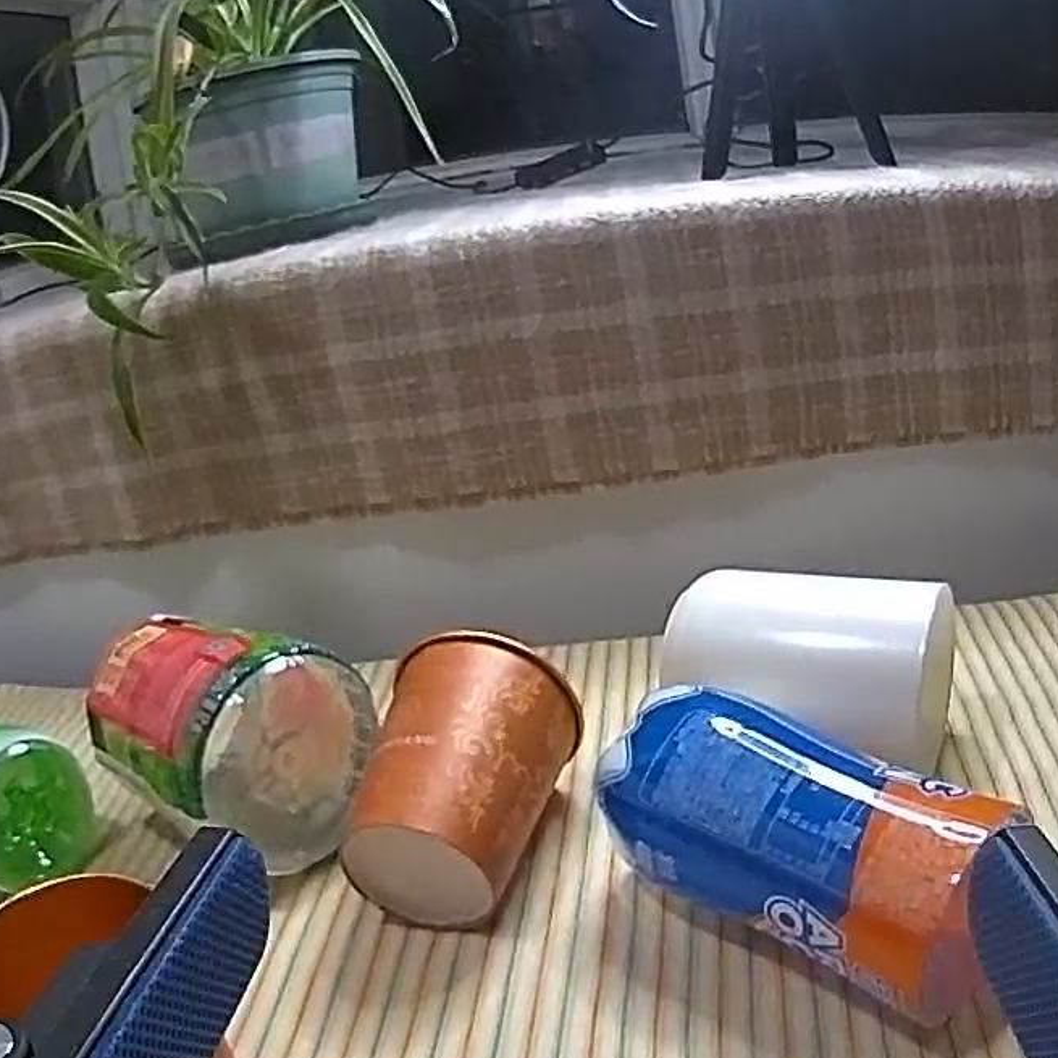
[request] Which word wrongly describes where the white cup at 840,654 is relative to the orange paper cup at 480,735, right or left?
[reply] left
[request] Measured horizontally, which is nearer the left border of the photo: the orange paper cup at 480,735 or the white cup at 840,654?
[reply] the orange paper cup
